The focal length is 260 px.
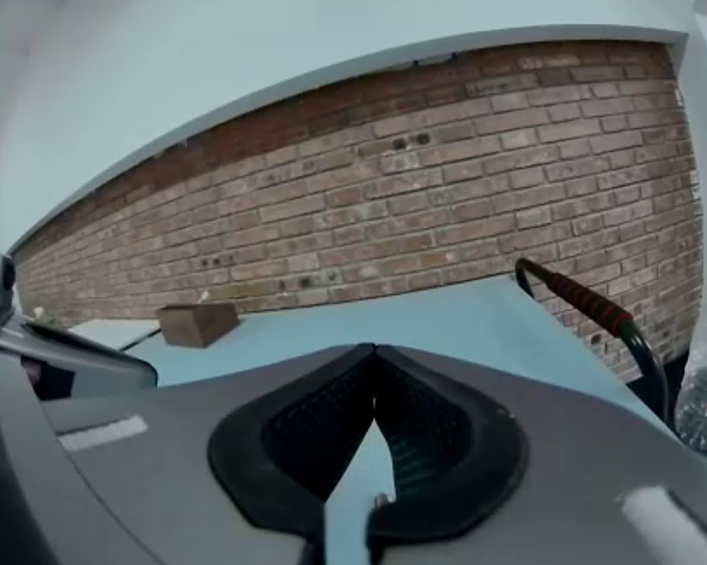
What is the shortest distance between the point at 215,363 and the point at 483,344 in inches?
23.46

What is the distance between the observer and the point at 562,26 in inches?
13.48

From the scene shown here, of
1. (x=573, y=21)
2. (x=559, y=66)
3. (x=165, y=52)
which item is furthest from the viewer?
(x=165, y=52)

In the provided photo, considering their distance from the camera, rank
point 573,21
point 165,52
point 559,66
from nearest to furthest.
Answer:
1. point 573,21
2. point 559,66
3. point 165,52

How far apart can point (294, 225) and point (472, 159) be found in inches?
22.71

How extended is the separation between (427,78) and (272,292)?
2.787ft

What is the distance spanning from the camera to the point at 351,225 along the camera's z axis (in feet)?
2.503

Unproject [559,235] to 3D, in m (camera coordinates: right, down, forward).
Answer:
(0.611, -0.111, 0.636)

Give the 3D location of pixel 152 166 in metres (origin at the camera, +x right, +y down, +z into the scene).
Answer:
(-0.854, -0.435, 0.875)

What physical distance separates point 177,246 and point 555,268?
4.440ft

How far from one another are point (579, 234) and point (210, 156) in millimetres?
1265

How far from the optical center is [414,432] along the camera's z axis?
92 mm

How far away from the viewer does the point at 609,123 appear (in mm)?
483

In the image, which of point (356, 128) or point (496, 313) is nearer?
point (496, 313)

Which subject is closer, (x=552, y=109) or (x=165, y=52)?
(x=552, y=109)

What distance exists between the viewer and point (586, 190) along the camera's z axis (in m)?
0.573

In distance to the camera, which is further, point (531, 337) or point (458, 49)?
point (458, 49)

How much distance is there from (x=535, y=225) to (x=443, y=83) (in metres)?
0.500

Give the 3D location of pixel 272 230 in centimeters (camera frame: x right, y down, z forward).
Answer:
(-26.8, -16.3, 82.7)

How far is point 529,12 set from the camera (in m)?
0.346

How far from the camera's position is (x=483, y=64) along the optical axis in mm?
526

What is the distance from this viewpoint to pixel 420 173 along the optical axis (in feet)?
2.207

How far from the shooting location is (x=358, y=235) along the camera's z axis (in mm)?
768
